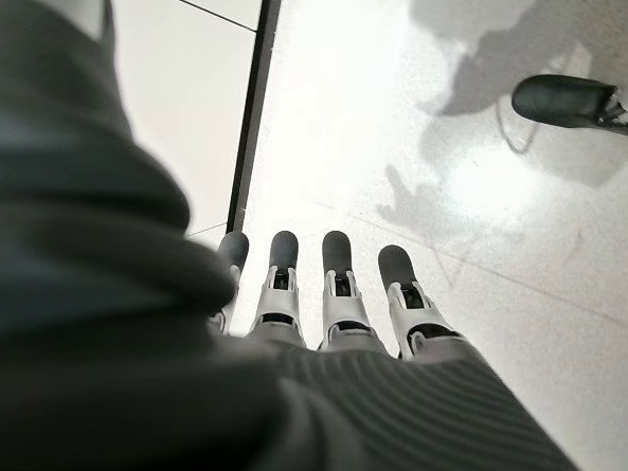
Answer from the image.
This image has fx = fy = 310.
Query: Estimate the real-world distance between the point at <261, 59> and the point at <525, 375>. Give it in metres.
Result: Roughly 0.698 metres.
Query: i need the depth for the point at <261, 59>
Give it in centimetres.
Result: Roughly 53.1 centimetres.
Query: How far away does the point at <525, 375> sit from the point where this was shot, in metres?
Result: I'd say 0.563 metres.
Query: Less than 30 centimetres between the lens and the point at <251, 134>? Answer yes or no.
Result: No
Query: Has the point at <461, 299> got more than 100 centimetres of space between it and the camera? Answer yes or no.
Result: No
